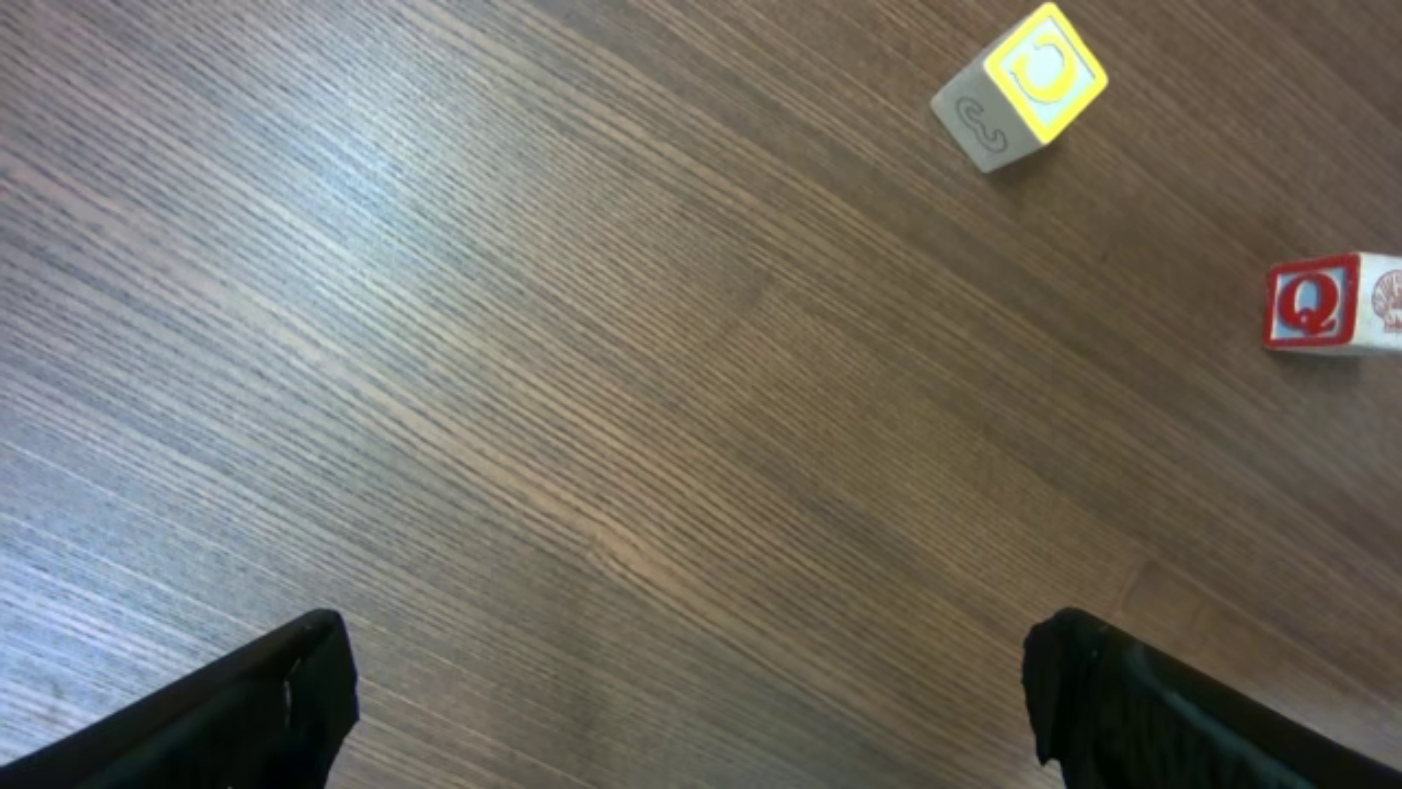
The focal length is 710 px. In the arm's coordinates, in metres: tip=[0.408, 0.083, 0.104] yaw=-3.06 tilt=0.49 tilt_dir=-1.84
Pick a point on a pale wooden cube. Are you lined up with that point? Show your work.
Pale wooden cube: pixel (1035, 77)
Where the gripper would land: (628, 509)
Gap right in the image ≈ 0.109 m
Gap up in the image ≈ 0.125 m
Image right, in the arm's axes = (cos(yaw), sin(yaw)) = (cos(-3.06), sin(-3.06)) = (-0.997, -0.082)
Image up, in the arm's axes = (-sin(yaw), cos(yaw)) = (0.082, -0.997)
Move = gap right × image right + gap up × image up = 0.109 × (-0.997, -0.082) + 0.125 × (0.082, -0.997) = (-0.098, -0.134) m
New position = tip + move = (0.408, 0.083) + (-0.098, -0.134) = (0.310, -0.051) m
Distance to move = √((-0.098)² + (-0.134)²) = 0.166 m
Lined up (within 0.02 m)? 0.166 ≥ 0.02, so no
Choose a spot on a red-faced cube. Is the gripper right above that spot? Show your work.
Red-faced cube: pixel (1337, 294)
Where the gripper would land: (628, 509)
Gap right in the image ≈ 0.225 m
Gap up in the image ≈ 0.070 m
Image right, in the arm's axes = (cos(yaw), sin(yaw)) = (cos(-3.06), sin(-3.06)) = (-0.997, -0.082)
Image up, in the arm's axes = (-sin(yaw), cos(yaw)) = (0.082, -0.997)
Move = gap right × image right + gap up × image up = 0.225 × (-0.997, -0.082) + 0.070 × (0.082, -0.997) = (-0.219, -0.088) m
New position = tip + move = (0.408, 0.083) + (-0.219, -0.088) = (0.189, -0.005) m
Distance to move = √((-0.219)² + (-0.088)²) = 0.236 m
Lined up (within 0.02 m)? 0.236 ≥ 0.02, so no
